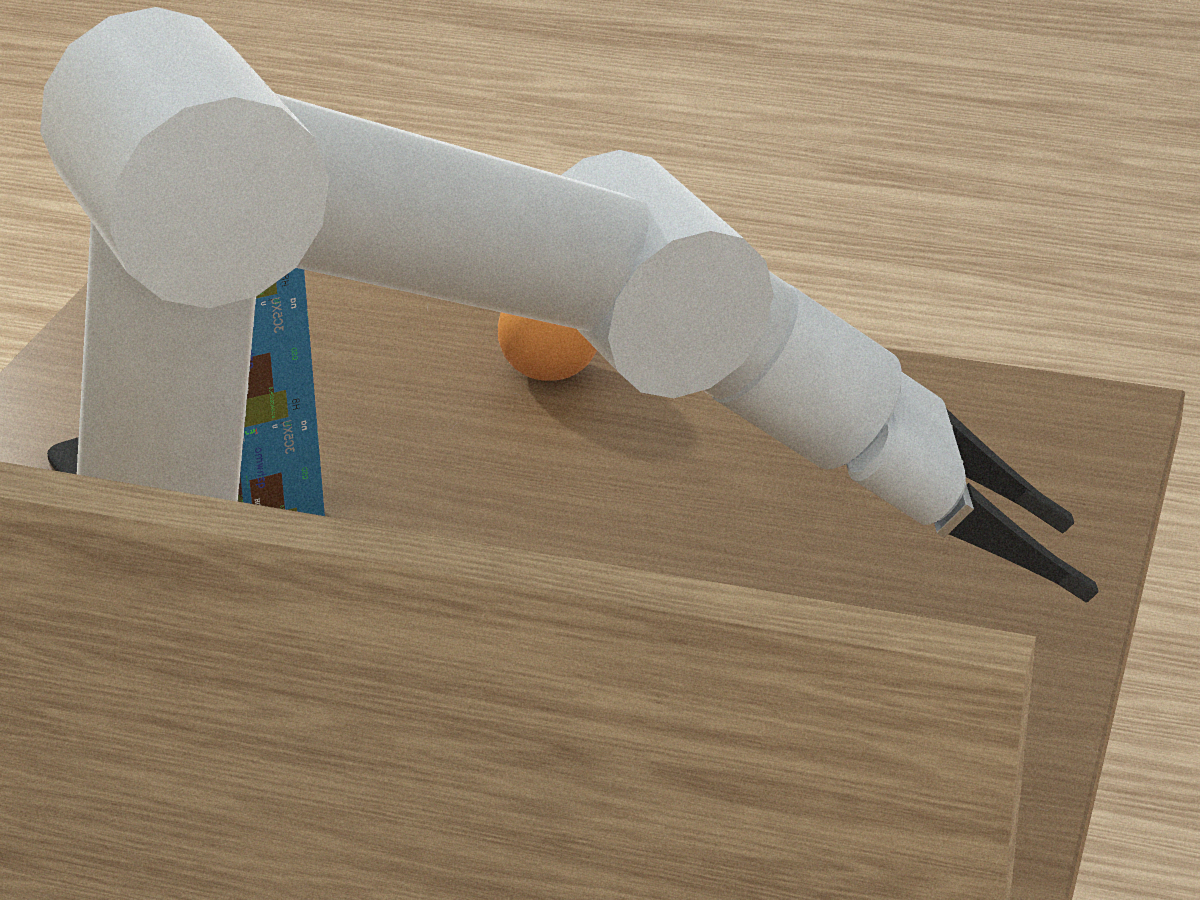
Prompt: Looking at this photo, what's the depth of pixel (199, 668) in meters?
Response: 0.91

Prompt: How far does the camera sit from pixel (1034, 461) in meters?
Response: 1.72

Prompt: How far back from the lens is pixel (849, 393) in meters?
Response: 1.37

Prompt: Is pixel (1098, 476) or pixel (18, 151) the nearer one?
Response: pixel (1098, 476)

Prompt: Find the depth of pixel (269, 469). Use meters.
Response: 1.64

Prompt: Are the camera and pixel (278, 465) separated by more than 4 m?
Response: No

